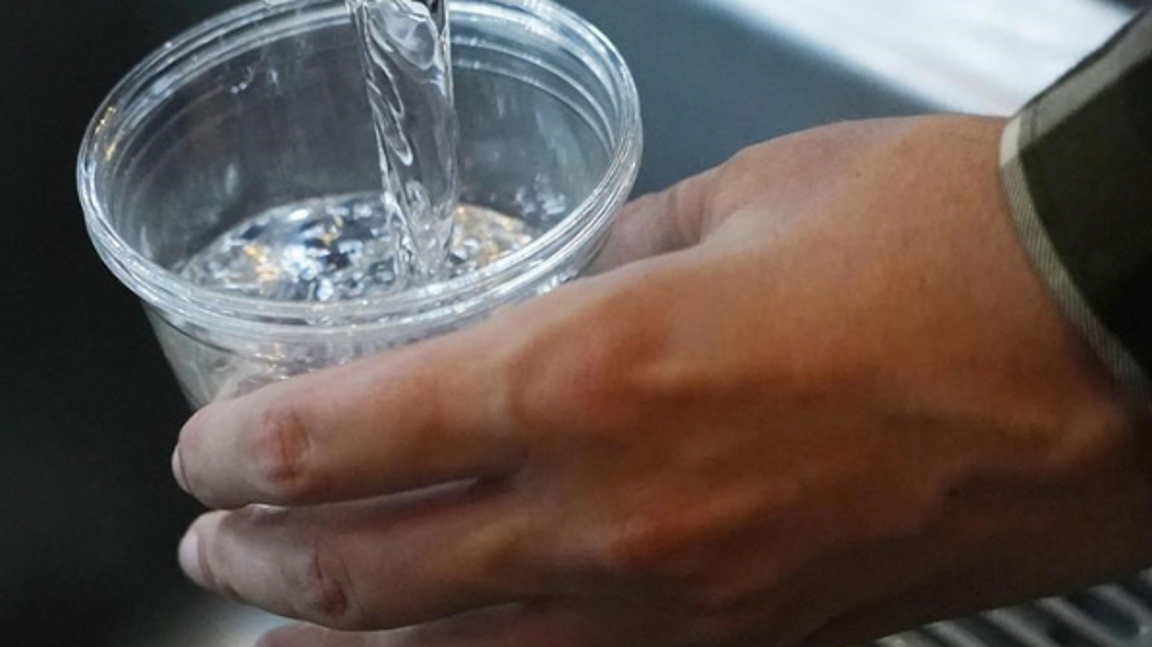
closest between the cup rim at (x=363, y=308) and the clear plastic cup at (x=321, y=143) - The cup rim.
